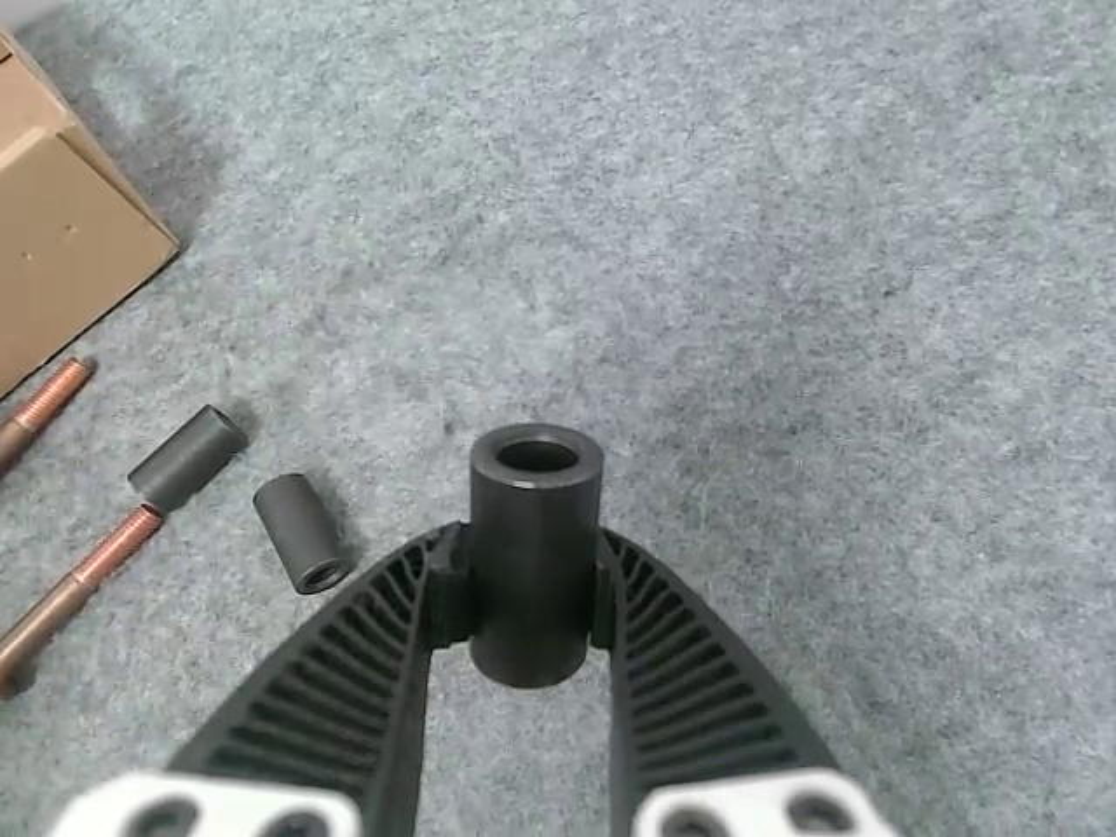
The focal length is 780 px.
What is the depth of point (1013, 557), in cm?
21.2
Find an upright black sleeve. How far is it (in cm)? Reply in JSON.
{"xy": [532, 555], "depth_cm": 11.5}
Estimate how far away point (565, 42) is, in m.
0.321
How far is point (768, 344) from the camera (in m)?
0.250
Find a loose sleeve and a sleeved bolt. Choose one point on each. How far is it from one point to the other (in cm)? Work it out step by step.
Loose sleeve: pixel (304, 532), depth ~ 23.5 cm
Sleeved bolt: pixel (107, 555), depth ~ 25.2 cm
Offset across the image ~ 6.9 cm
Depth offset = 25.2 - 23.5 = 1.7 cm
Straight-line distance = sqrt(offset across the image**2 + depth offset**2) = sqrt(6.9**2 + 1.7**2) = 7.1 cm
